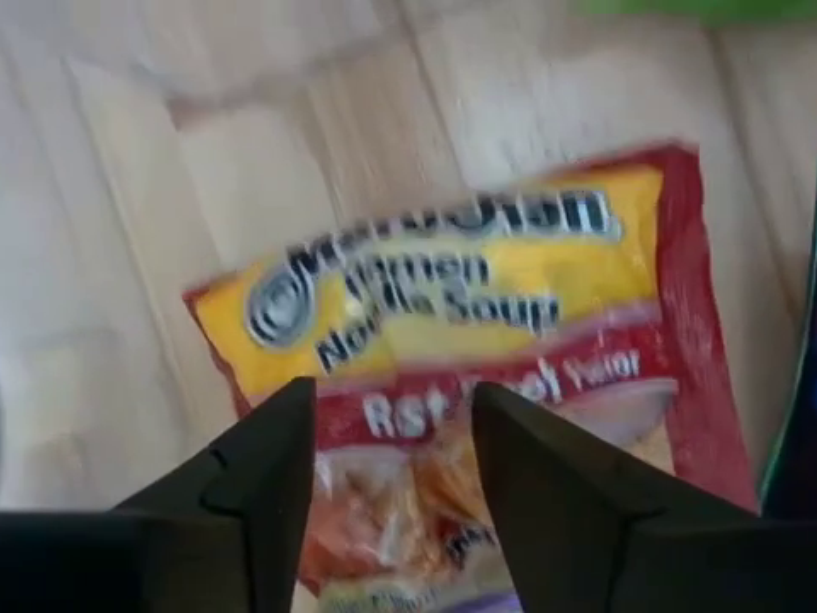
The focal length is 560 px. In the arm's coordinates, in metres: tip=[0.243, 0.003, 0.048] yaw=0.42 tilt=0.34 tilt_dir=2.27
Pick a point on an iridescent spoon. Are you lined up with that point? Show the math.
Iridescent spoon: at (800, 475)
Where the gripper would land: (399, 388)
Gap right in the image ≈ 0.115 m
Gap up in the image ≈ -0.029 m
Image right, in the arm's axes = (cos(yaw), sin(yaw)) = (cos(0.42), sin(0.42)) = (0.913, 0.408)
Image up, in the arm's axes = (-sin(yaw), cos(yaw)) = (-0.408, 0.913)
Move = gap right × image right + gap up × image up = 0.115 × (0.913, 0.408) + (-0.029) × (-0.408, 0.913) = (0.117, 0.020) m
New position = tip + move = (0.243, 0.003) + (0.117, 0.020) = (0.360, 0.023) m
Distance to move = √(0.117² + 0.020²) = 0.119 m
Lined up (within 0.02 m)? 0.119 ≥ 0.02, so no
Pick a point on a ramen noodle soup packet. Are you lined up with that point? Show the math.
Ramen noodle soup packet: at (533, 290)
Where the gripper would land: (399, 388)
Gap right in the image ≈ 0.031 m
Gap up in the image ≈ 0.022 m
Image right, in the arm's axes = (cos(yaw), sin(yaw)) = (cos(0.42), sin(0.42)) = (0.913, 0.408)
Image up, in the arm's axes = (-sin(yaw), cos(yaw)) = (-0.408, 0.913)
Move = gap right × image right + gap up × image up = 0.031 × (0.913, 0.408) + 0.022 × (-0.408, 0.913) = (0.019, 0.033) m
New position = tip + move = (0.243, 0.003) + (0.019, 0.033) = (0.262, 0.036) m
Distance to move = √(0.019² + 0.033²) = 0.038 m
Lined up (within 0.02 m)? 0.038 ≥ 0.02, so no
